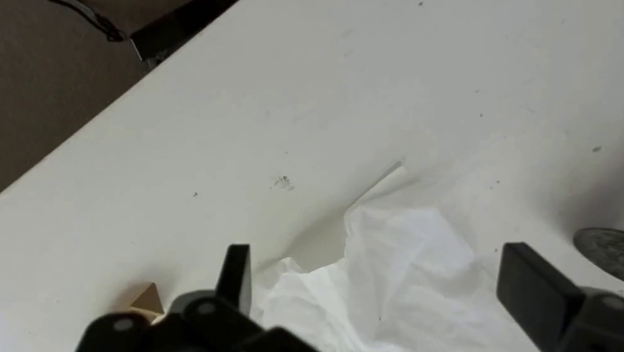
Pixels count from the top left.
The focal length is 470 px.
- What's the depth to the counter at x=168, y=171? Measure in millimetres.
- The distance between the lens and the counter at x=168, y=171 is 319 millimetres.
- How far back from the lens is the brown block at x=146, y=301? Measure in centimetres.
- Relative to the camera, the brown block at x=146, y=301 sits at a depth of 32.0 centimetres.
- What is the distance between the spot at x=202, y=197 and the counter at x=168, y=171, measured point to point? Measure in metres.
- Measured in 3D, the distance from the spot at x=202, y=197 to the counter at x=168, y=171 is 0.030 metres.
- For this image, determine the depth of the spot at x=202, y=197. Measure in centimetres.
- The depth of the spot at x=202, y=197 is 32.3 centimetres.
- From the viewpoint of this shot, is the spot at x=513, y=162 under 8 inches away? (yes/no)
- no
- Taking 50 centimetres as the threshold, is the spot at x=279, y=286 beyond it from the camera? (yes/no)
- no
